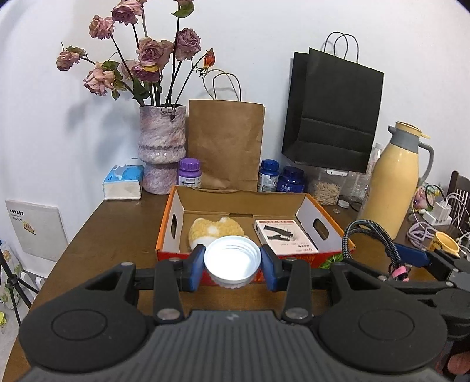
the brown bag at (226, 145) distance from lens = 22.6 in
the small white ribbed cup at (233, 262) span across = 1.4 in
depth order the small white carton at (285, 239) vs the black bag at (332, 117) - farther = the black bag
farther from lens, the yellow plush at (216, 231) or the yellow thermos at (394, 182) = the yellow thermos
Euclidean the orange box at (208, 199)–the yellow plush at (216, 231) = 5.7 in
